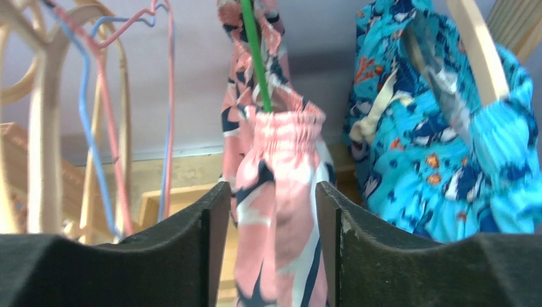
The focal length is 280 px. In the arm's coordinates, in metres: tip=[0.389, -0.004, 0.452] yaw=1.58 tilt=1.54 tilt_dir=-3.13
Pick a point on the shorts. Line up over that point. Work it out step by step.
Shorts: at (284, 137)
Where the gripper would land: (276, 195)
Offset right in the picture: about 0.007 m
Offset up in the picture: about 0.034 m
Picture right, in the arm's axes = (cos(yaw), sin(yaw)) = (cos(1.58), sin(1.58)) = (-0.009, 1.000)
Picture up, in the arm's axes = (-sin(yaw), cos(yaw)) = (-1.000, -0.009)
Move = offset right * picture right + offset up * picture up = 0.007 * (-0.009, 1.000) + 0.034 * (-1.000, -0.009) = (-0.034, 0.007) m
New position = tip + move = (0.389, -0.004) + (-0.034, 0.007) = (0.355, 0.003) m
Distance to move = sqrt((-0.034)^2 + 0.007^2) = 0.035 m
Already lined up (within 0.02 m)? 0.035 >= 0.02, so no
